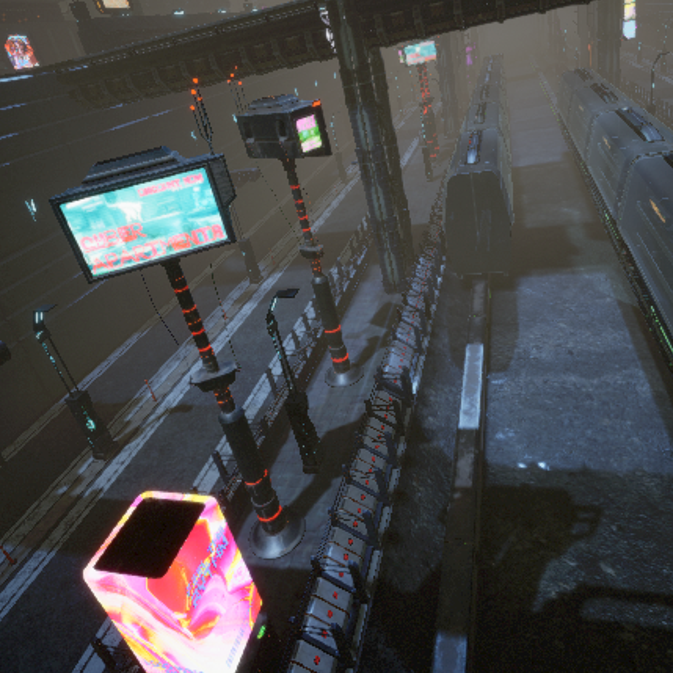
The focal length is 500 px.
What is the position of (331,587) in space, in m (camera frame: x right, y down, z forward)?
(-0.07, 5.12, 11.27)

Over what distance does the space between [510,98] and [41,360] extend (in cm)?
6468

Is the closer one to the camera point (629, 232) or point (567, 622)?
point (567, 622)

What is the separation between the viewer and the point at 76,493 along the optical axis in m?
16.4

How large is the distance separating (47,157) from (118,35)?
876cm

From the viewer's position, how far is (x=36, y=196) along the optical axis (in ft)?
65.9

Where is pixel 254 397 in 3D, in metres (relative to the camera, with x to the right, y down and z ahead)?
(-2.86, 2.04, 18.41)

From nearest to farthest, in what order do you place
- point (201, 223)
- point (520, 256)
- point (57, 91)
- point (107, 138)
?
point (201, 223) < point (57, 91) < point (107, 138) < point (520, 256)

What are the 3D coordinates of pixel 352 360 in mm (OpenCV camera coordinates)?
(617, 753, 18968)

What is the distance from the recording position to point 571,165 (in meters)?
35.2

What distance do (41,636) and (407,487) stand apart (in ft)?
30.0

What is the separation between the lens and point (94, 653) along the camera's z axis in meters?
12.1

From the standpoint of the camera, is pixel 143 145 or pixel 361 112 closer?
pixel 361 112

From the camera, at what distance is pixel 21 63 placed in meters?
30.2

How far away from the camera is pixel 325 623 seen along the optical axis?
10741 mm

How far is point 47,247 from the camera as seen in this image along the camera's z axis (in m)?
20.4

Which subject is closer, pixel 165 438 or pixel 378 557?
pixel 378 557

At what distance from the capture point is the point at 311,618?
35.1 ft

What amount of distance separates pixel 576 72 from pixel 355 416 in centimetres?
3207

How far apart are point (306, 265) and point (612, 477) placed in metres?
18.1

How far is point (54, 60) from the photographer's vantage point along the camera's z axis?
32231 mm

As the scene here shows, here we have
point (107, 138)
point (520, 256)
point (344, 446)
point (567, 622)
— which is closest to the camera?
point (567, 622)

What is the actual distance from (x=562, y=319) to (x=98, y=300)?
1999cm
